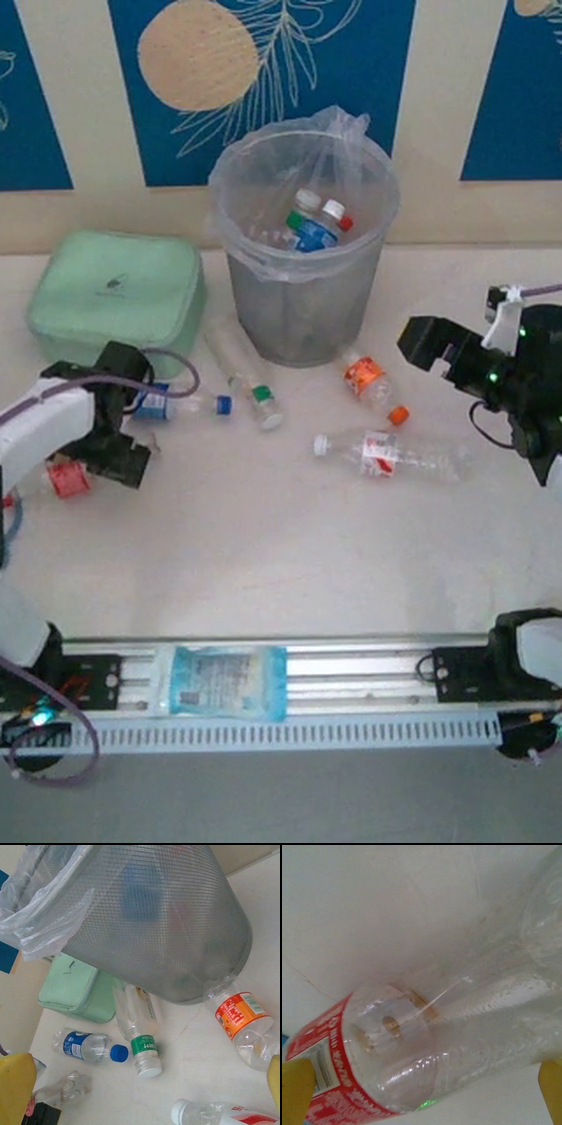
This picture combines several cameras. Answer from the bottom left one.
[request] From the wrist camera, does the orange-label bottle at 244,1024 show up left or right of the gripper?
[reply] My answer: right.
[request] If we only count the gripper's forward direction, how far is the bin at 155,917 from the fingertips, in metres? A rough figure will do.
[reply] Still 0.17 m.
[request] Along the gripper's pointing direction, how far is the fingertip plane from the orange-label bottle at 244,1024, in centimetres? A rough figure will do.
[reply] About 15 cm along the axis.
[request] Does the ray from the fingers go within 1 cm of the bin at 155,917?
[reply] Nope.
